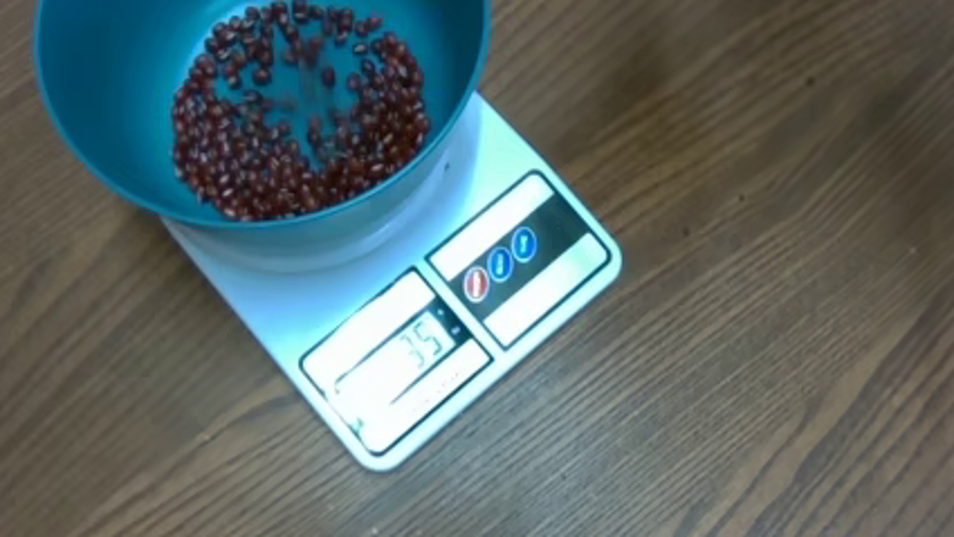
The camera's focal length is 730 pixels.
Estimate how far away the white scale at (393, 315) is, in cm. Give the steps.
True size ~ 15.2 cm
Edge pixels: (270, 352), (525, 142)
Apparent size = sqrt((525 - 270)**2 + (352 - 142)**2) = 330 px
Distance = focal length * true size / apparent size = 730 * 15.2 / 330 = 33.6 cm
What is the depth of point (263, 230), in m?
0.251
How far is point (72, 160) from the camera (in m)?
0.370
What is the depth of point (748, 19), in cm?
38.0
